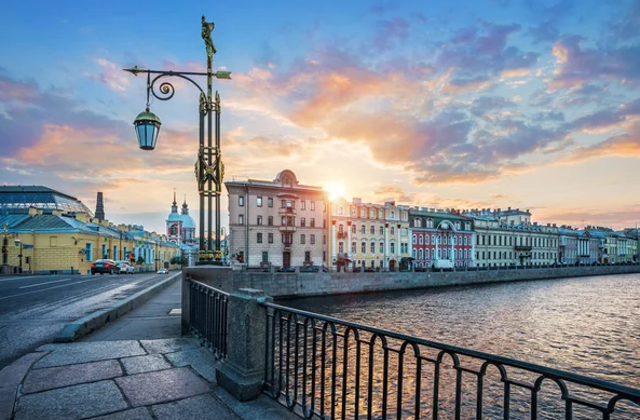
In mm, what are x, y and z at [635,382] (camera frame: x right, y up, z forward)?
(10527, -5773, 12379)

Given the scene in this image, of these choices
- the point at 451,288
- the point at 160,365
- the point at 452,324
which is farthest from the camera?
the point at 451,288

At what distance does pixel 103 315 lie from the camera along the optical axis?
8.04 m

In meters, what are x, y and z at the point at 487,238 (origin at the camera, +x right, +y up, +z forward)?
(35.44, -5.98, 78.62)

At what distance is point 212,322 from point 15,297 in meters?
12.2

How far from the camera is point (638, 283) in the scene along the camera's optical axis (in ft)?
193

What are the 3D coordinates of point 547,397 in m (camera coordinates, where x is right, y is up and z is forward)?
(6.77, -5.59, 11.03)

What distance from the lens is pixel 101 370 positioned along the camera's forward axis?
4.93m

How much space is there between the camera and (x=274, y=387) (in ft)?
13.7

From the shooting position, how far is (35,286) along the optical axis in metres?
18.0

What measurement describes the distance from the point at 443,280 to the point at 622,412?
139ft

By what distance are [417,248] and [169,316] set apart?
60.7 meters

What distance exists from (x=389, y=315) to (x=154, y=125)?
22.2 metres

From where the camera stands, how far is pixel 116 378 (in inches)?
183

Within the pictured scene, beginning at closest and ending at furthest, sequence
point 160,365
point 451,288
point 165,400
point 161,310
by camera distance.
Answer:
1. point 165,400
2. point 160,365
3. point 161,310
4. point 451,288

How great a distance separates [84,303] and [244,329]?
10.2 meters

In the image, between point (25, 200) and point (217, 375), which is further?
point (25, 200)

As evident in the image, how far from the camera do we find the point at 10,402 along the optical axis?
3.76 meters

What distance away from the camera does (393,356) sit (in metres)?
15.1

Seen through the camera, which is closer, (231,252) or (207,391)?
(207,391)

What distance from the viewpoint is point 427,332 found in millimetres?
19948

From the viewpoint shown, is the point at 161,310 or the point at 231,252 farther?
the point at 231,252

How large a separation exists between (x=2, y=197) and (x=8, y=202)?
1.33 metres
